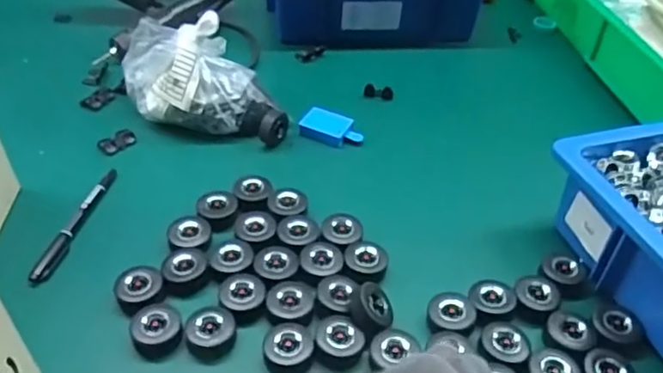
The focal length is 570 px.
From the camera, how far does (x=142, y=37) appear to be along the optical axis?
62.5cm

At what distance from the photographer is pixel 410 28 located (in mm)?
767

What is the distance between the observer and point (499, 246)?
1.798 ft

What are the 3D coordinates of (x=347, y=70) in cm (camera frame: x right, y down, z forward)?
(2.0, -14.8, 72.6)

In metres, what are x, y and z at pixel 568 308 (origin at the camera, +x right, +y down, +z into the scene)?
(0.193, 0.099, 0.462)

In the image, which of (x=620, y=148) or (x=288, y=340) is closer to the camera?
(x=288, y=340)

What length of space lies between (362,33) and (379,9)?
4.1cm

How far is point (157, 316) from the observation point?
432 millimetres

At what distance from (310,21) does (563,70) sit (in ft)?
1.135

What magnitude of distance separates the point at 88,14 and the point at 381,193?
51.4 cm

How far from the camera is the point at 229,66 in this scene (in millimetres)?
615

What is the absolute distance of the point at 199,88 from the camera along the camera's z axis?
592 mm

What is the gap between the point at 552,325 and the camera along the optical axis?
17.44 inches

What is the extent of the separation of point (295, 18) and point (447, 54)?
0.697ft

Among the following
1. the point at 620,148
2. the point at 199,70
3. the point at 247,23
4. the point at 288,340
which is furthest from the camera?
the point at 247,23

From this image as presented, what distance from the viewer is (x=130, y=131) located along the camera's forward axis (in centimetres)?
61.1

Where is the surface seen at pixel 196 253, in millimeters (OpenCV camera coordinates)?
(-115, 56, 482)

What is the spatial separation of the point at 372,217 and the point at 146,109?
0.269 m

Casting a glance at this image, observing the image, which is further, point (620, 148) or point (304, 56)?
point (304, 56)

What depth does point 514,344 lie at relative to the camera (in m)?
0.431

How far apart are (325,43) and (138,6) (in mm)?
266

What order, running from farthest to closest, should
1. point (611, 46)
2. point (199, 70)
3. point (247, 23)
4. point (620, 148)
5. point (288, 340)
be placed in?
point (247, 23) → point (611, 46) → point (199, 70) → point (620, 148) → point (288, 340)

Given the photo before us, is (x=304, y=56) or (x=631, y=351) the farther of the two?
(x=304, y=56)
